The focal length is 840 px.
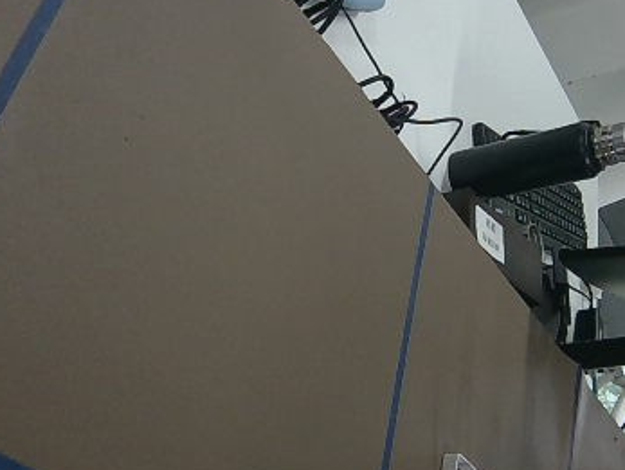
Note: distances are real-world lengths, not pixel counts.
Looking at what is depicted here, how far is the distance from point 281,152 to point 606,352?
751 mm

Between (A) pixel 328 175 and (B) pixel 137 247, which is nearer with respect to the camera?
(B) pixel 137 247

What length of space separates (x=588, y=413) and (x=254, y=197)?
68.5 centimetres

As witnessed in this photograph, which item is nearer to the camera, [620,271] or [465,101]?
[620,271]

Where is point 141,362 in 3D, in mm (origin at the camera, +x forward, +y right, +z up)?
(459, -92, -69)

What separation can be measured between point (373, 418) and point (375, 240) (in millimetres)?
144

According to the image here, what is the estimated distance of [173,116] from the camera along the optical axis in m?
0.51

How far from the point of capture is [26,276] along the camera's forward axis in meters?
0.41

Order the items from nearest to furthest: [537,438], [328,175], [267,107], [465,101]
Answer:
[267,107]
[328,175]
[537,438]
[465,101]

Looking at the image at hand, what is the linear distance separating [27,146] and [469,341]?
1.655ft

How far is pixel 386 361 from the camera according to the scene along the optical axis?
0.67 m

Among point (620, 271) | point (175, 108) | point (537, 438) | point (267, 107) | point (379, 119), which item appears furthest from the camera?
point (620, 271)

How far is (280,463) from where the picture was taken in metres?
0.54

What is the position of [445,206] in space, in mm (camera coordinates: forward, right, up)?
(813, 130, 28)

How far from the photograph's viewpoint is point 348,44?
914 mm

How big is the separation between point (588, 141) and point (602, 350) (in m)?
0.34

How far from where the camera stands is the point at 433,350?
741 mm

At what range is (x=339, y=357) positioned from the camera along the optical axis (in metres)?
0.62

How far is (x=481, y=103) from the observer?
48.02 inches

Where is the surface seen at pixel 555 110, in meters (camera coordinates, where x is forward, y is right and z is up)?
(1.524, 0.450, 0.230)

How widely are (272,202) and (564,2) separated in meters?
2.16

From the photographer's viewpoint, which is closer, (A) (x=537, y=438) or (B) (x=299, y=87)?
(B) (x=299, y=87)

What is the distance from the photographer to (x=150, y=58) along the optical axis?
501 mm
